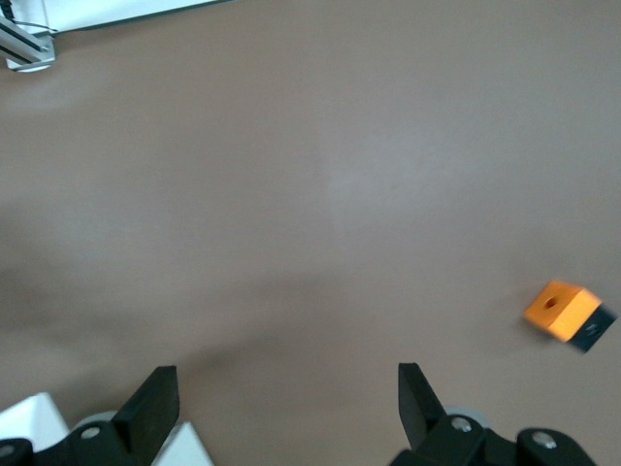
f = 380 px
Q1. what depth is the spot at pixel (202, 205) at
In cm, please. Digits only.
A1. 62.3

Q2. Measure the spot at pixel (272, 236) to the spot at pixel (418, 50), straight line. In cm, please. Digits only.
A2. 38.0

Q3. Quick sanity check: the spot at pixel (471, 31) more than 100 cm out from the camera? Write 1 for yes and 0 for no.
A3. 0

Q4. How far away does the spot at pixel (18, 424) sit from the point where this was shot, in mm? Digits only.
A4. 415

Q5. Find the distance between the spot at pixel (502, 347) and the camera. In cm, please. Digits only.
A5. 61.4

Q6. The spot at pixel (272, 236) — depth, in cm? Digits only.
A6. 62.1

